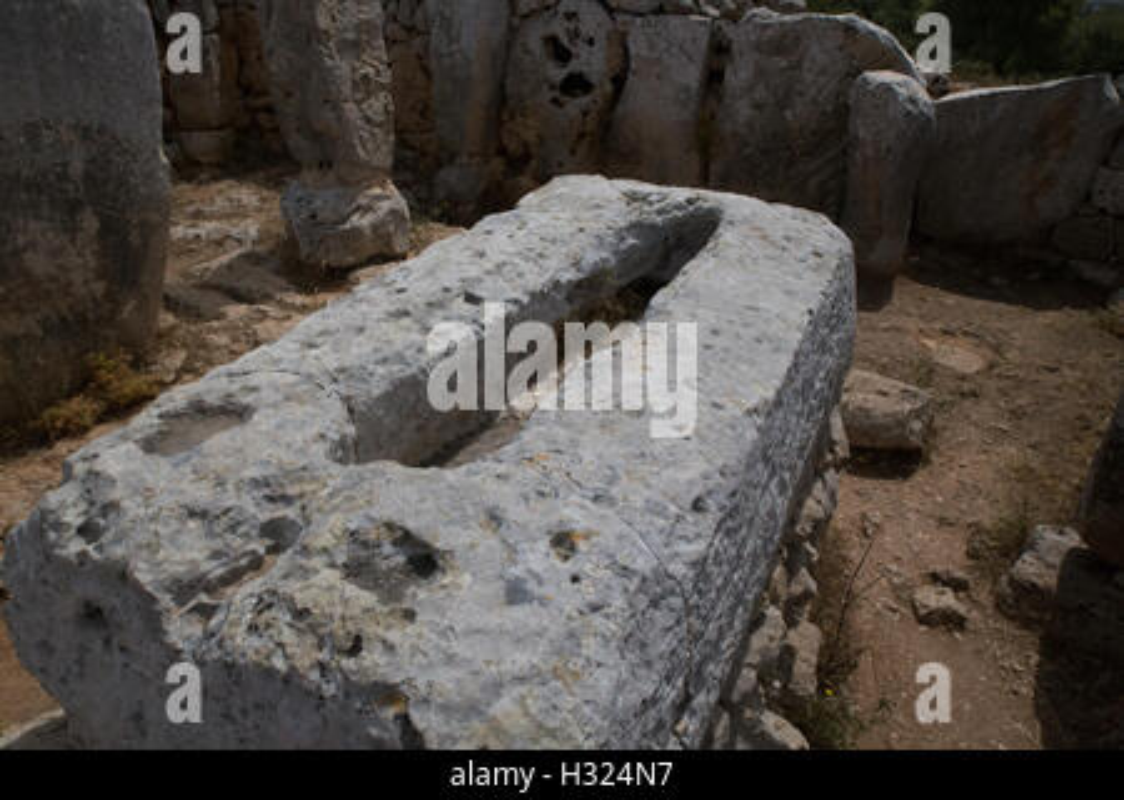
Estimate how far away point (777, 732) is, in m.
1.839
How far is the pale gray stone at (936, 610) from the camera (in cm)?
274.6
